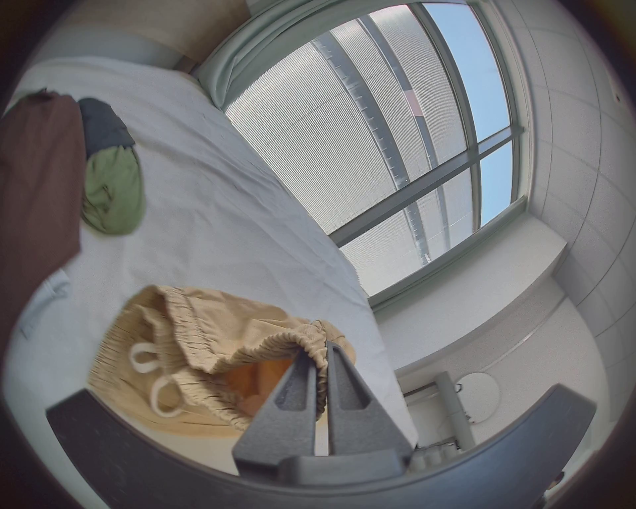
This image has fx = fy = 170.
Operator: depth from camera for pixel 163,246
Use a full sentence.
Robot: Pixel 163,246 appears at a camera distance of 204 millimeters.
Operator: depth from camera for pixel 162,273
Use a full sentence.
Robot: Pixel 162,273 appears at a camera distance of 185 millimeters.
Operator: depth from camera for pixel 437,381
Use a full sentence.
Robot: Pixel 437,381 appears at a camera distance of 1449 millimeters.
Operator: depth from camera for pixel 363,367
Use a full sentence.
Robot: Pixel 363,367 appears at a camera distance of 559 millimeters.
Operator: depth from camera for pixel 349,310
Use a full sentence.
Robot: Pixel 349,310 appears at a camera distance of 798 millimeters.
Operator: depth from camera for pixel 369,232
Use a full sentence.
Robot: Pixel 369,232 appears at a camera distance of 1483 millimeters.
